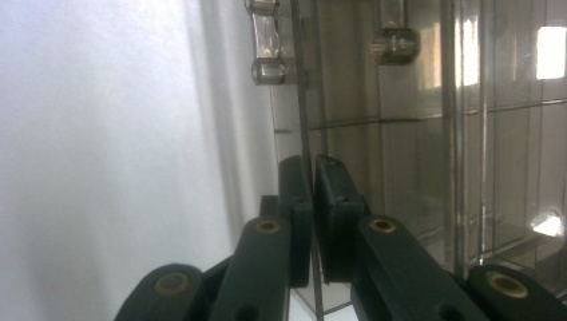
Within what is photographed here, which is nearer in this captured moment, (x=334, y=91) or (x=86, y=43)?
(x=86, y=43)

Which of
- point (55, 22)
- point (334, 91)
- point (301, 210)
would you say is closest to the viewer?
point (301, 210)

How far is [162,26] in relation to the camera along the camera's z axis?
142 mm

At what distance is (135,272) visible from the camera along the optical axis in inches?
6.02

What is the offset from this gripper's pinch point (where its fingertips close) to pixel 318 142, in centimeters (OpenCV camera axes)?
(1.3, -1.7, 6.2)

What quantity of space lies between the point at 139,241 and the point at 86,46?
0.098 m

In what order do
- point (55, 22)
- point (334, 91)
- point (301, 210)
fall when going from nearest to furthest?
point (301, 210)
point (55, 22)
point (334, 91)

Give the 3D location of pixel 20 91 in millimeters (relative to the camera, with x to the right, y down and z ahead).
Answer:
(-114, -30, 126)

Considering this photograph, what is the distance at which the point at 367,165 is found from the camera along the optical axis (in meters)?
0.185

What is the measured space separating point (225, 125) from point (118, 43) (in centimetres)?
6.3

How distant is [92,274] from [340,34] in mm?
186

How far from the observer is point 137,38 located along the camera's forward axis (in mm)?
139

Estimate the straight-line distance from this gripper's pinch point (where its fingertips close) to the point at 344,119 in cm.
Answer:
7.7

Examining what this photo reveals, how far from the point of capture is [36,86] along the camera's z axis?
0.127 m

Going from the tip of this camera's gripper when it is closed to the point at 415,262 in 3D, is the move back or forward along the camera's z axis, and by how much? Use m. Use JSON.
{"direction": "back", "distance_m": 0.055}

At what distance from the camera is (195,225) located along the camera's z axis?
161mm

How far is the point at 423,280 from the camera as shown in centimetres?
5.3

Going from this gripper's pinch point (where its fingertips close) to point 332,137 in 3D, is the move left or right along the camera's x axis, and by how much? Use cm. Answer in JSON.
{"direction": "right", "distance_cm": 2.1}

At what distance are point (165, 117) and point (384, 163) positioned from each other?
0.134 meters

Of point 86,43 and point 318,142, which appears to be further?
point 318,142

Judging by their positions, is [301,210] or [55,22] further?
[55,22]

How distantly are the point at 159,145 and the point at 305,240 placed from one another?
0.105 metres

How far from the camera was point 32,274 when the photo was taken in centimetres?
13.6

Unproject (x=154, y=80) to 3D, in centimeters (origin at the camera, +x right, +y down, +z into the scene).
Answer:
(-6.4, -4.0, 14.4)

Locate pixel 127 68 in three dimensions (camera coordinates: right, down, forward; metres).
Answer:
(-0.075, -0.044, 0.139)

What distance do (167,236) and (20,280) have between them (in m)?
0.065

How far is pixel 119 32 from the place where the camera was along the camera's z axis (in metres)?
0.136
